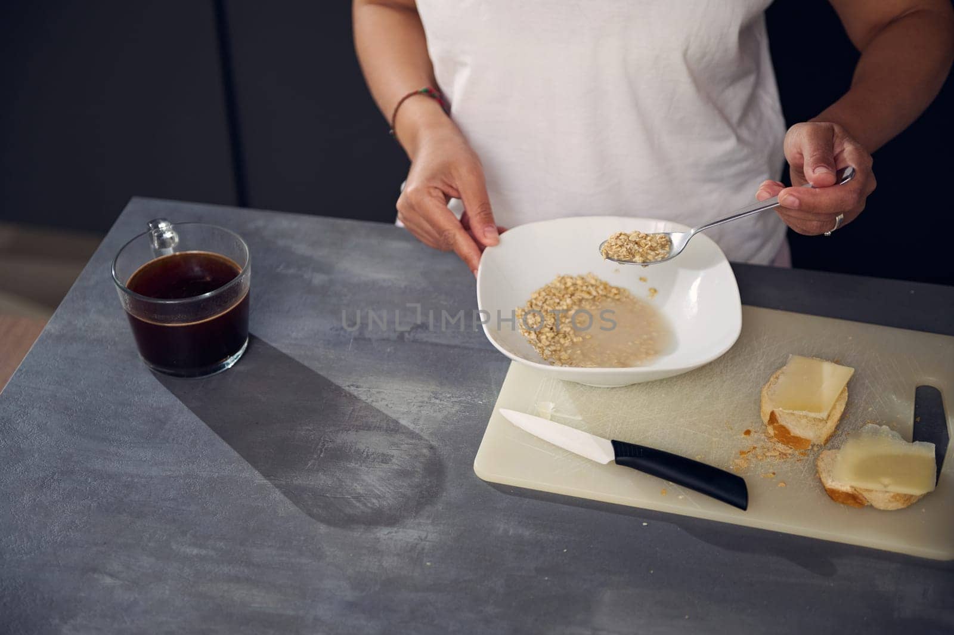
**Does the clear glass cup surpass 0.05 m in width?
Options: No | Yes**
Yes

**What is the longest measurement of the metal spoon?
Options: 0.056 m | 0.330 m | 0.101 m | 0.183 m**
0.183 m

**Out of the ceramic knife and the white square bowl at [578, 254], which one is the farther away?
Options: the white square bowl | the ceramic knife**
the white square bowl

**To grasp the yellow cheese slice at [885, 461], what opening width is needed?
Options: 0.009 m | 0.039 m | 0.082 m | 0.019 m**
0.039 m

**I need the length of the ceramic knife.
Options: 0.093 m | 0.166 m**
0.166 m

